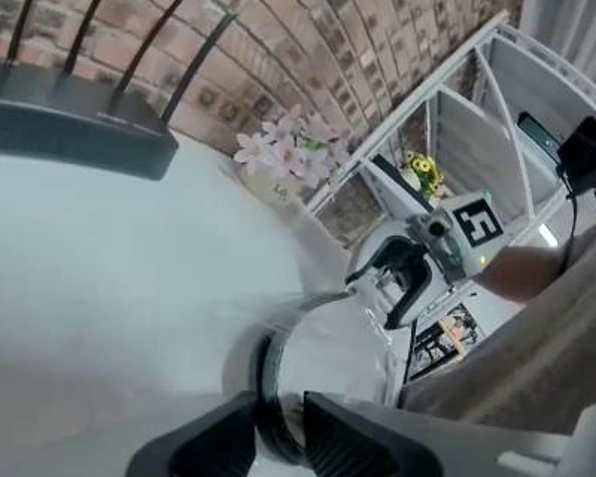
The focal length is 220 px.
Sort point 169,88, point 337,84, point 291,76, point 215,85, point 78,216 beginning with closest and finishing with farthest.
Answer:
point 78,216 < point 169,88 < point 215,85 < point 291,76 < point 337,84

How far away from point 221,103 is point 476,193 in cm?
48.8

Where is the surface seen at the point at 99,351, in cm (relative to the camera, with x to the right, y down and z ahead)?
(-9.8, 5.2, 7.6)

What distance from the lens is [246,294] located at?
19.6 cm

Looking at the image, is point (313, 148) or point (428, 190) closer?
point (313, 148)

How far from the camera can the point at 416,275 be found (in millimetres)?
267

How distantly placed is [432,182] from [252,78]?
741mm

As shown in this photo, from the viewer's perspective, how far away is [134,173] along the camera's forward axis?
0.662ft

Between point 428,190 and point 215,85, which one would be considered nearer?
point 215,85

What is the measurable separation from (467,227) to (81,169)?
40.6cm

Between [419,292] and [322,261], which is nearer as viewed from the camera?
[419,292]

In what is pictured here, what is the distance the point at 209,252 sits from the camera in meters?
0.204

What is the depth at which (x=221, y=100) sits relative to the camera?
1.454 ft

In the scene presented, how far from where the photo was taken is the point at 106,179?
16.9cm

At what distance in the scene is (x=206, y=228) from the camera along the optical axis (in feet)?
0.759

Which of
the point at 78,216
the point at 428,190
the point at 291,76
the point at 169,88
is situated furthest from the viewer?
the point at 428,190

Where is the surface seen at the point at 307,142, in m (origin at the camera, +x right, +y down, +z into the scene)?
(0.018, -0.167, 0.387)

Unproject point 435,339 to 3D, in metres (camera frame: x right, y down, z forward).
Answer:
(1.796, 1.212, 2.474)

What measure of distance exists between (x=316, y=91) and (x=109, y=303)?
2.159 feet

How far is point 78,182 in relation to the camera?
0.460ft

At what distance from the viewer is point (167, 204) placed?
0.695 ft

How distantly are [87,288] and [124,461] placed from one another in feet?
0.309

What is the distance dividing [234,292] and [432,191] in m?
0.932
